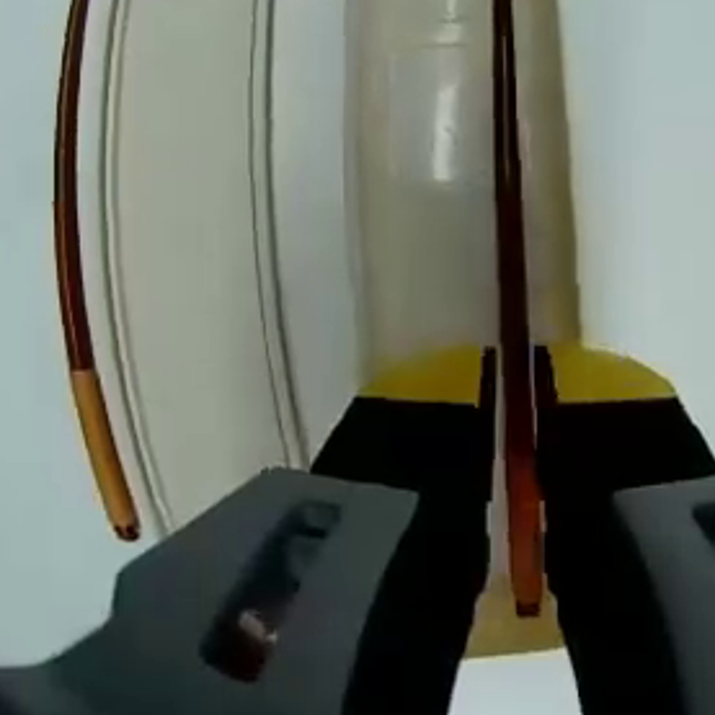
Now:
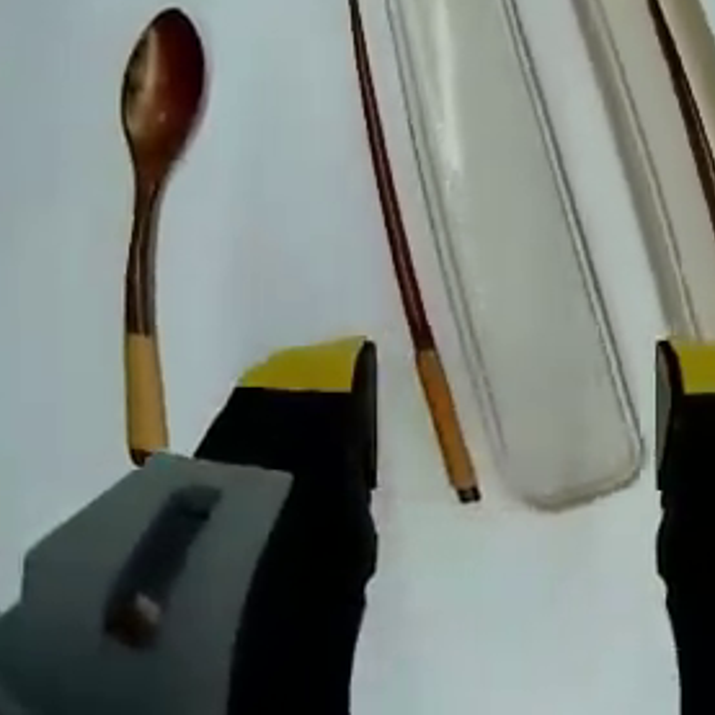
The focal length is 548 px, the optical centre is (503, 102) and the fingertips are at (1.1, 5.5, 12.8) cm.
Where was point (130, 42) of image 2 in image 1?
out of view
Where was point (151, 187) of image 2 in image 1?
out of view
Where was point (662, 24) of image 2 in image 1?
out of view
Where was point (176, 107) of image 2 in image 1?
out of view
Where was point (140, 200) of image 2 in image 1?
out of view
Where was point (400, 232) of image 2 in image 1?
[73, 205]
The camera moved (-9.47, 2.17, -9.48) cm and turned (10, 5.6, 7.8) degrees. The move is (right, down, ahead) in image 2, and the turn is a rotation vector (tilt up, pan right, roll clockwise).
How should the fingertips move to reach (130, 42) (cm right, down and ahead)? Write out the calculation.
In image 1: out of view, so can't triangulate
Depth by eye ≈ 20.8 cm
Right of the camera ≈ -17.1 cm
Down from the camera ≈ -2.8 cm
From the fingertips = (right, down, depth) − fingertips = (-17.1, -2.8, 20.8) − (1.1, 5.5, 12.8) = (-18.2, -8.3, 8.0) cm
Would the fingertips close on that exact spot? no
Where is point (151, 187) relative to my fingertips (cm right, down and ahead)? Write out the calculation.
In image 1: out of view, so can't triangulate
Depth by eye ≈ 18.0 cm
Right of the camera ≈ -13.8 cm
Down from the camera ≈ 3.3 cm
From the fingertips = (right, down, depth) − fingertips = (-13.8, 3.3, 18.0) − (1.1, 5.5, 12.8) = (-14.9, -2.2, 5.2) cm
Would the fingertips close on that exact spot? no
